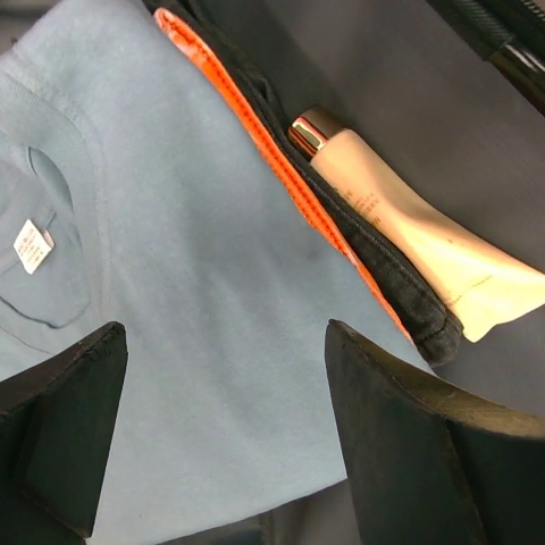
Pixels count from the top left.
If the gold cap @ column 310, row 133 were removed, would the number of items to the left of the gripper, from the camera's view, go down? Format: JSON
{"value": "no"}

If the camera panned left, would the blue T-shirt @ column 169, row 284's distance from the centre of the view grow? Format: JSON
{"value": "no"}

Relative to the gripper in the camera image, which side does the gold cap @ column 310, row 133 occupy, right or left? Format: JSON
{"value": "right"}

Suppose a toy car drives from the blue T-shirt @ column 169, row 284 straight to the photo's right side. Does it have to cross the middle of the photo? Format: JSON
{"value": "yes"}

